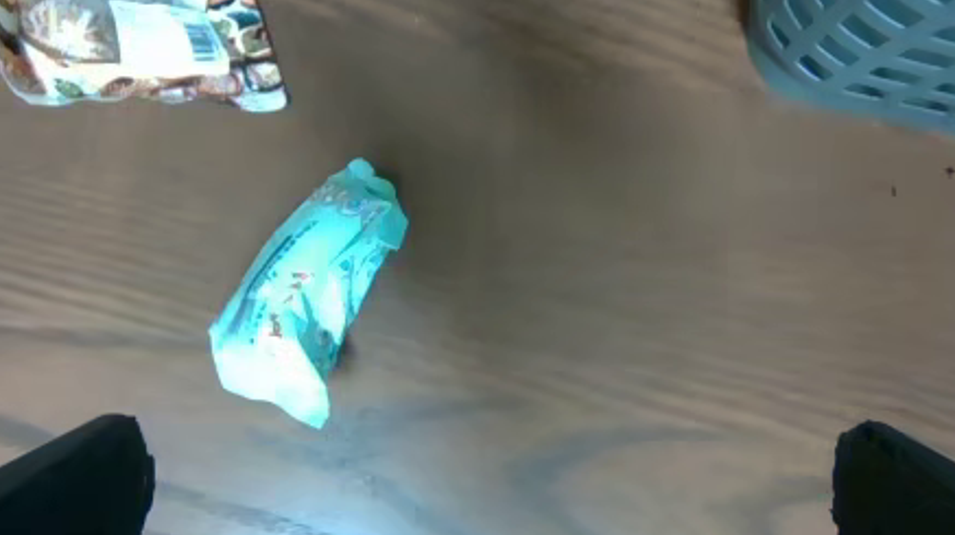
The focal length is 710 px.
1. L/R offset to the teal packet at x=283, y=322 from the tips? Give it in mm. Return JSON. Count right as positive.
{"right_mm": -85}
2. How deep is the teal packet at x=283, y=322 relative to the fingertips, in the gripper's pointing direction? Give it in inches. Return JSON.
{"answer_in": 7}
